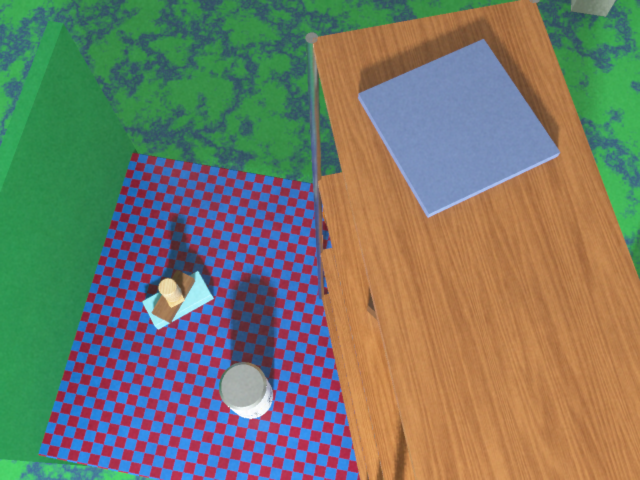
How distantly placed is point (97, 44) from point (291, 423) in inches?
69.73

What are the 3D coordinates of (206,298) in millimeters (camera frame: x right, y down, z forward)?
(-179, 93, 1099)

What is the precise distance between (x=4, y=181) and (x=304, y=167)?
1437 mm

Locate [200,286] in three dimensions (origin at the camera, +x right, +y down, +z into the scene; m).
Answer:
(-0.189, 0.074, 1.101)

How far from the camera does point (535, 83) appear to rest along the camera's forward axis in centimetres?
45.8

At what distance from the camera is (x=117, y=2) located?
242.6 centimetres

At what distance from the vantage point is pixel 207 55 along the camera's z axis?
2.350 metres

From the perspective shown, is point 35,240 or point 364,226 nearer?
point 364,226

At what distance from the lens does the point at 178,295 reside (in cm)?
105.0

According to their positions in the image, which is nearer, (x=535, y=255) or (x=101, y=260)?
(x=535, y=255)

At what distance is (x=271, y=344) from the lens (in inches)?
43.06

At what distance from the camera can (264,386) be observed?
953 millimetres

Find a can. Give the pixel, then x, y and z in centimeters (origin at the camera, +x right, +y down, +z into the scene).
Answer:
(246, 390), at (-10.0, 20.6, 95.0)

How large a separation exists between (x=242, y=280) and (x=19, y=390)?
0.365 meters

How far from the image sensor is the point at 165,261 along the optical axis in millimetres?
1141

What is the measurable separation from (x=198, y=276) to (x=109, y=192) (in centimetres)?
20.5

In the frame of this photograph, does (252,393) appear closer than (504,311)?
No

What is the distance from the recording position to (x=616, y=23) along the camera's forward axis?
237.4cm

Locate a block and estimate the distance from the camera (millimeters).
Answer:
[162, 303], 1076 millimeters
